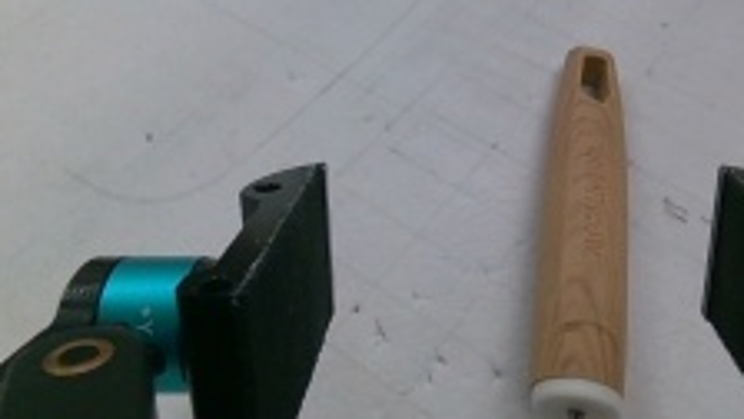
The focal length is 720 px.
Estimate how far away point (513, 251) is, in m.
0.198
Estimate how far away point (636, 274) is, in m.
0.196
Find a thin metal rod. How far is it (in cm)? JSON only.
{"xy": [576, 417], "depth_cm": 15.9}
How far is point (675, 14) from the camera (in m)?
0.267
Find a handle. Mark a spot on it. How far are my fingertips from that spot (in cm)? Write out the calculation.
Where the fingertips would meet: pixel (513, 231), depth ≈ 11.4 cm
Handle: pixel (582, 287), depth ≈ 16.9 cm
Ahead = object depth - fingertip depth = 16.9 - 11.4 = 5.5 cm
Right of the fingertips ≈ 2.1 cm
Down from the fingertips ≈ 1.7 cm
Total distance = √(ahead² + right² + down²) = √(5.5² + 2.1² + 1.7²) = 6.1 cm
